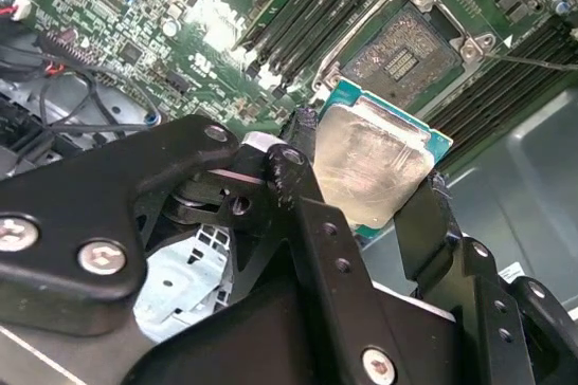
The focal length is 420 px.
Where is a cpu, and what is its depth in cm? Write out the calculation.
Location: (376, 147)
Opposite edges: (316, 134), (413, 191)
Span in the image = √((413 − 316)² + (191 − 134)²) = 113 px
True span ≈ 4.0 cm
Depth = focal length × true span / span in the image = 420 × 4.0 / 113 = 14.9 cm
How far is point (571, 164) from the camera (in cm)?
24.2
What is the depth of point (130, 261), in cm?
6.2
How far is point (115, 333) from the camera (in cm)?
6.1
